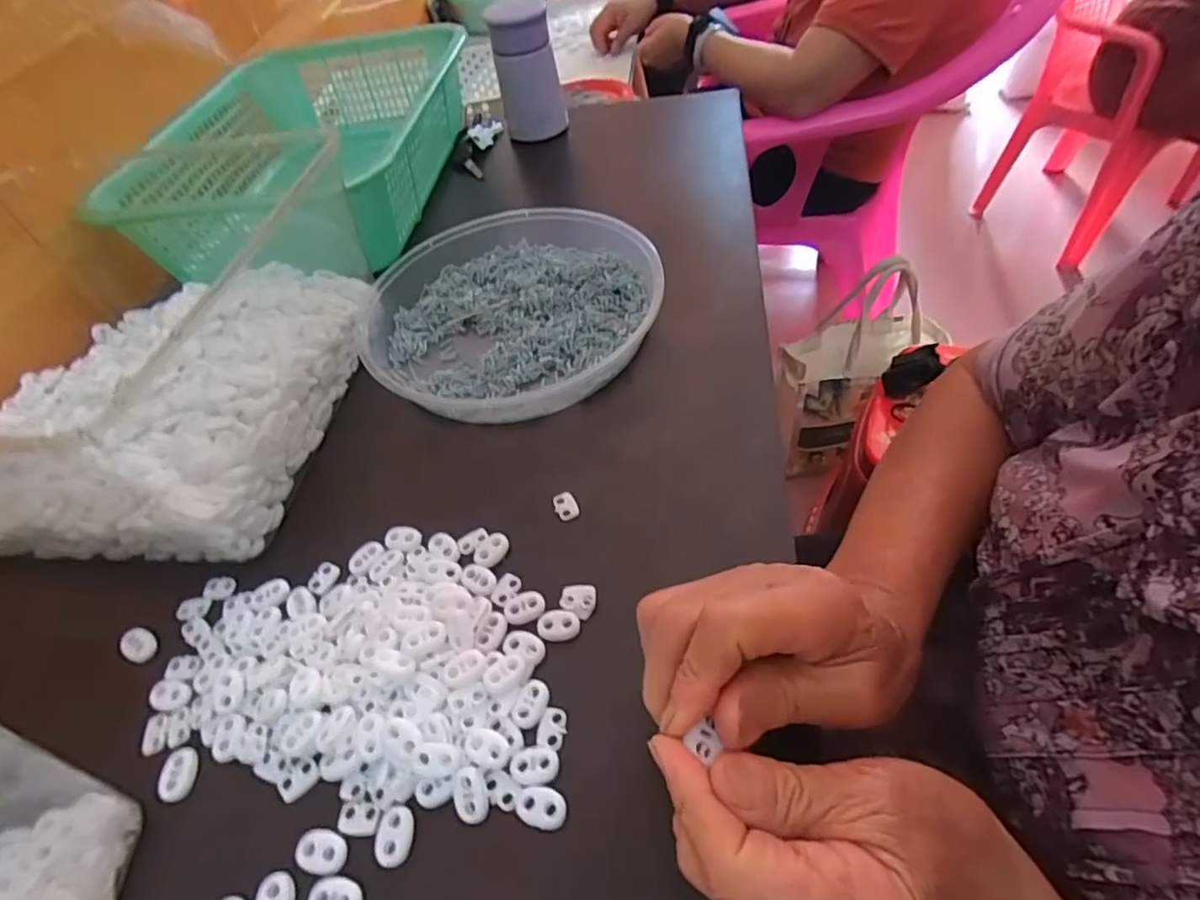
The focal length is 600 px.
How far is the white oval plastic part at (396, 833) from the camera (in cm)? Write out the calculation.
Endpoints: (401, 805), (387, 868)
Real span ~ 2.9 cm
Apparent span = sqrt((401 - 387)**2 + (868 - 805)**2) = 65 px
Distance from the camera = focal length * real span / apparent span = 600 * 2.9 / 65 = 26.8 cm
